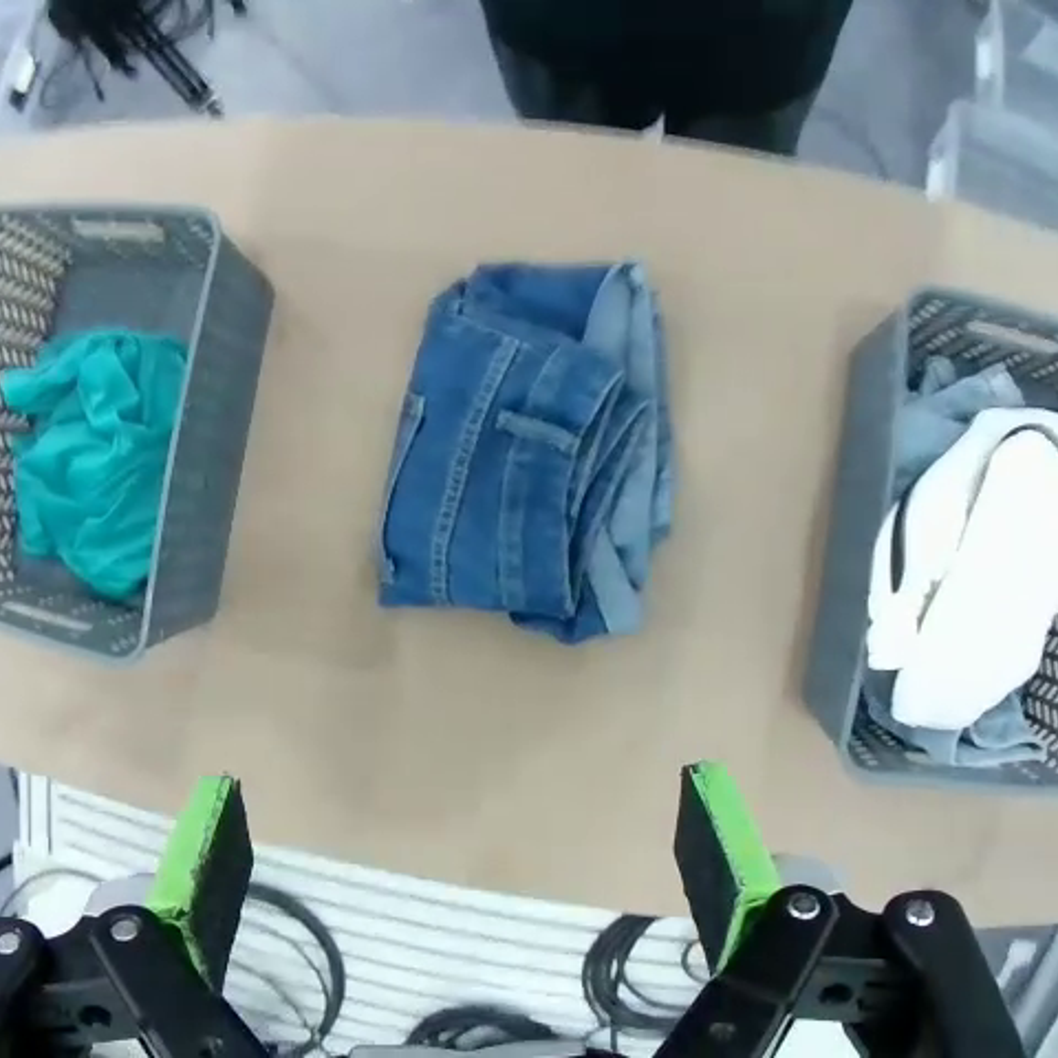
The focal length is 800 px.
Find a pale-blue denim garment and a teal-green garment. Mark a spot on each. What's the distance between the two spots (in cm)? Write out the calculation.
Pale-blue denim garment: at (530, 483), depth ≈ 51.9 cm
Teal-green garment: at (100, 397), depth ≈ 49.9 cm
Offset in the image plane ≈ 29.4 cm
Depth offset = 51.9 - 49.9 = 2.0 cm
Total distance = √(offset in the image plane² + depth offset²) = √(29.4² + 2.0²) = 29.5 cm
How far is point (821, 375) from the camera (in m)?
0.532
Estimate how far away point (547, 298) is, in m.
0.538
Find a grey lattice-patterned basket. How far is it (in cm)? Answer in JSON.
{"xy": [51, 274], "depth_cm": 60.0}
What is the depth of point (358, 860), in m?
0.594
